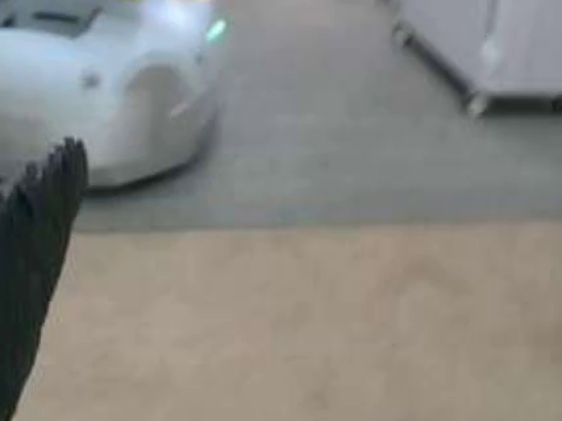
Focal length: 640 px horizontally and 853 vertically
The distance from the camera to the point at (49, 78) is 3.7 ft.
The depth at the point at (441, 322) is 3.3 ft.
The distance between the lens and the point at (381, 187) is 4.4 ft.
By my estimate, the point at (483, 67) is 5.4 ft from the camera.
From the point at (483, 67) to the point at (245, 297) it is 3.1 ft.
Measured from the camera, the point at (245, 297) is 3.3 ft away.
Seen from the camera, the point at (227, 150) lies at a depth of 4.6 ft.
